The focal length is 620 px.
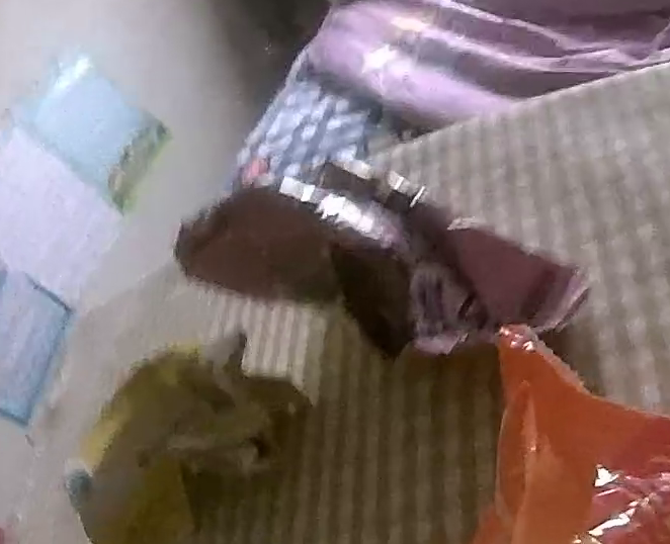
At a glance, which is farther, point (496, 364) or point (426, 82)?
point (426, 82)

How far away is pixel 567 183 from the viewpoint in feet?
0.764

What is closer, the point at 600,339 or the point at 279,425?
the point at 600,339

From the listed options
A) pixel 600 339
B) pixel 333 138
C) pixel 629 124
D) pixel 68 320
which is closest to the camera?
pixel 600 339

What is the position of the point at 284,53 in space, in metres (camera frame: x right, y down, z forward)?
(-0.279, -1.038, 2.828)

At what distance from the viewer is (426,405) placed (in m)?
0.205

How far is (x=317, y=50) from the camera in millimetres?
1492

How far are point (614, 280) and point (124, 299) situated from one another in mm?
341

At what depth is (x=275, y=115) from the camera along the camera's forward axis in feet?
4.708

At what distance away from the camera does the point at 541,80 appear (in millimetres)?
839

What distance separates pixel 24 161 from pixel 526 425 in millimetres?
2009

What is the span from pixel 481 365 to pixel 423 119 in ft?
2.842

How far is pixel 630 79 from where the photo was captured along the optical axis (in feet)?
0.831

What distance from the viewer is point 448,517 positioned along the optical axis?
17.4cm

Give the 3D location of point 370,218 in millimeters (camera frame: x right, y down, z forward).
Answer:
(11, -17, 195)

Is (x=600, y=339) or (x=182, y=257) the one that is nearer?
(x=600, y=339)

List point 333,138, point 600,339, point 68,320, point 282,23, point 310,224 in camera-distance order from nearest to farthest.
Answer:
point 600,339 < point 310,224 < point 333,138 < point 68,320 < point 282,23

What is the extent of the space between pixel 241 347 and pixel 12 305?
1.715 metres

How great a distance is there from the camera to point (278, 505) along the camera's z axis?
220mm

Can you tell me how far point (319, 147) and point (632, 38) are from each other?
60.5cm

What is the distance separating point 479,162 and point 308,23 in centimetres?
277.8

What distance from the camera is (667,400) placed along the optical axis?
154mm

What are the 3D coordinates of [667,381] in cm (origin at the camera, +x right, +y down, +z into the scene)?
(9.4, 2.9, 15.7)
